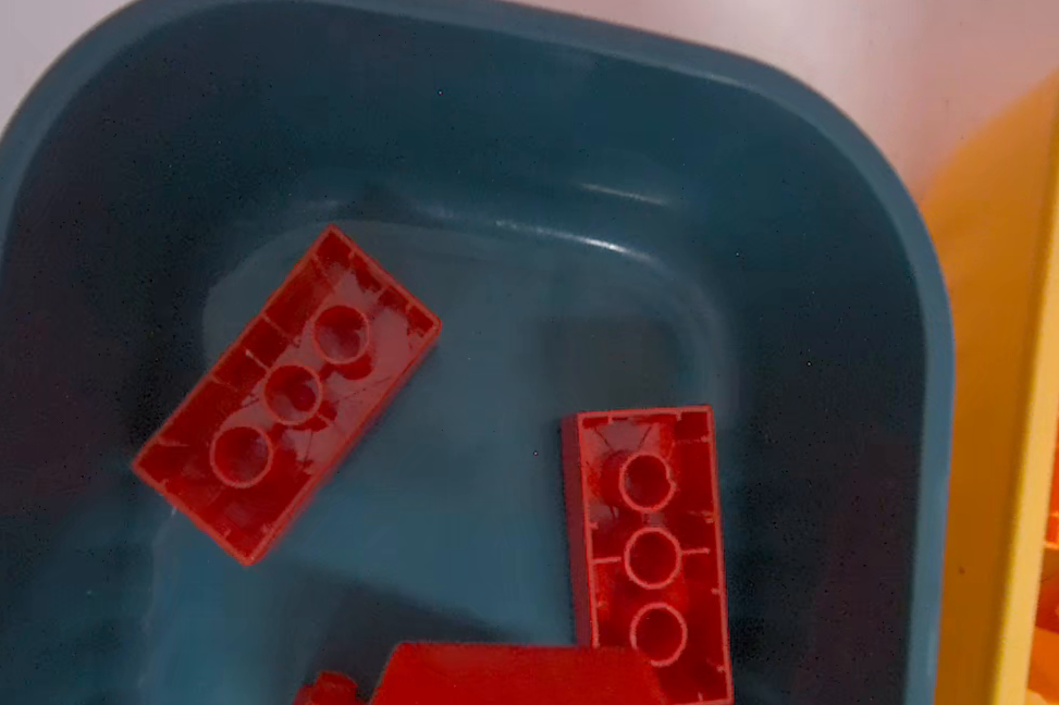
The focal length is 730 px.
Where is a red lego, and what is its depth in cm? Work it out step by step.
Position in the image: (267, 423)
Edge pixels: (189, 518), (391, 278)
Size in the image = √((391 - 189)² + (518 - 278)²) = 314 px
Actual size ≈ 6.4 cm
Depth = focal length · actual size / size in the image = 730 · 6.4 / 314 = 14.9 cm
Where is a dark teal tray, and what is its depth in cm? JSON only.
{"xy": [651, 229], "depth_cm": 17.8}
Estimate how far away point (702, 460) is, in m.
0.166
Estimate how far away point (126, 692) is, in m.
0.166
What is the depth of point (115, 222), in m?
0.138
